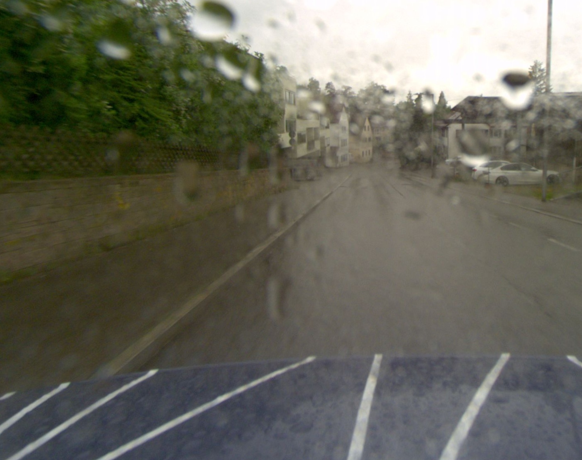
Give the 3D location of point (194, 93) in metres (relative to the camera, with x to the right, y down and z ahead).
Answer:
(-2.60, -3.84, 10.98)

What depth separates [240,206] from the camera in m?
13.1

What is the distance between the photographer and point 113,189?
23.6 feet

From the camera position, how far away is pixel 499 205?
12157 mm

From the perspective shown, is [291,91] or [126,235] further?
[291,91]

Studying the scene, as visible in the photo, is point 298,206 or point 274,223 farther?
point 298,206

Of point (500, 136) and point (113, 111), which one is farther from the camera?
point (500, 136)

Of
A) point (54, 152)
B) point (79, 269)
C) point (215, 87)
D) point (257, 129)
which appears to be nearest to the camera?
point (54, 152)

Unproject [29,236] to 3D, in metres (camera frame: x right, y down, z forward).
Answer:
(-3.14, 0.00, 5.72)

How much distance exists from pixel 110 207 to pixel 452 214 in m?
8.59

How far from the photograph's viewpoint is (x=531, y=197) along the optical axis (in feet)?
45.0

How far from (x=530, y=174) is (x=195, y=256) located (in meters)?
19.2

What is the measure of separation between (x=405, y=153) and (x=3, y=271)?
59294 millimetres

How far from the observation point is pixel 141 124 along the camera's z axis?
9136 mm

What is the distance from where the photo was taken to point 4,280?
5.44m

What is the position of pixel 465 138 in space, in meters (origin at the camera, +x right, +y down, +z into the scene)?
(26.14, -13.23, 50.89)

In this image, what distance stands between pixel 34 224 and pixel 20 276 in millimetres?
646

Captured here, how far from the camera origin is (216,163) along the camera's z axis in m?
11.6

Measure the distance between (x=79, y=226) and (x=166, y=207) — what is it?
2.41 meters

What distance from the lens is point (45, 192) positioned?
5.97 m

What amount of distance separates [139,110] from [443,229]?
734cm

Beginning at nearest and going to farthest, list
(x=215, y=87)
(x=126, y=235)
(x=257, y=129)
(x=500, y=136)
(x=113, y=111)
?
(x=126, y=235) < (x=113, y=111) < (x=215, y=87) < (x=257, y=129) < (x=500, y=136)

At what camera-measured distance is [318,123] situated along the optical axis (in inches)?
1885
